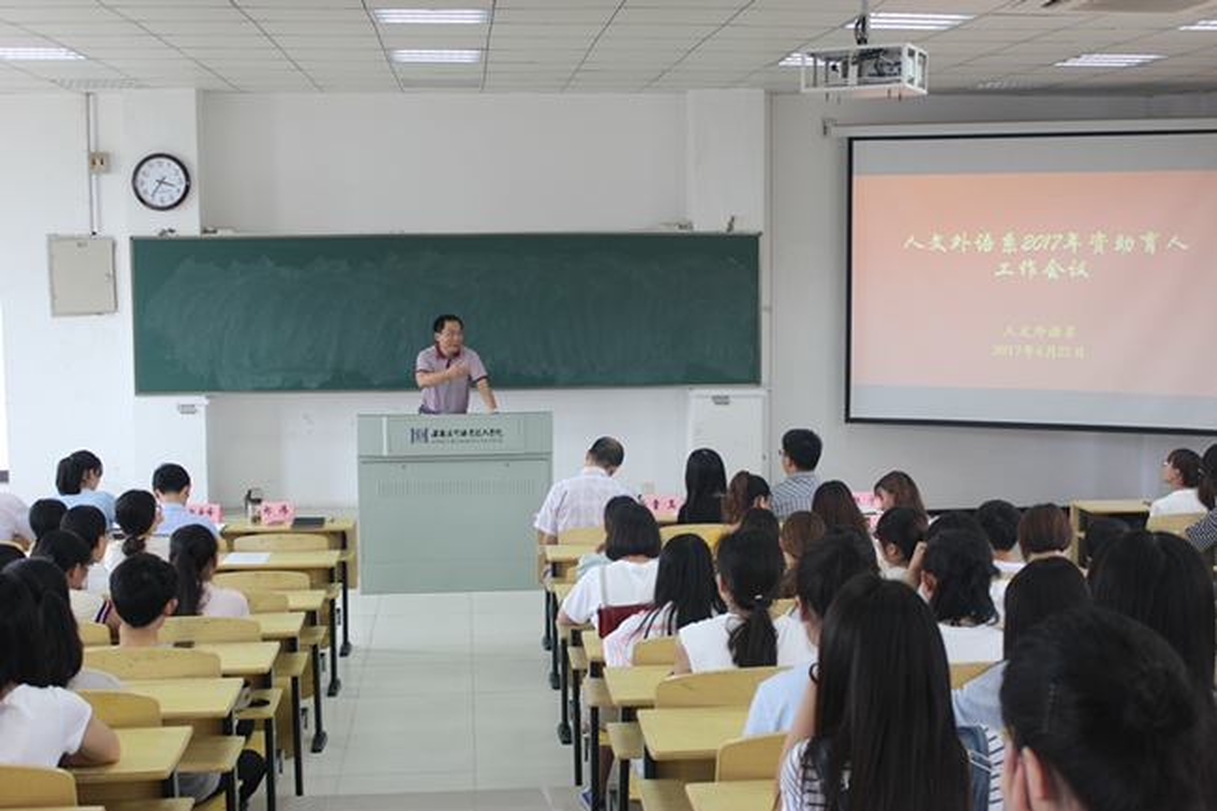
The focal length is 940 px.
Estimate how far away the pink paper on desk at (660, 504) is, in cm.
496.5
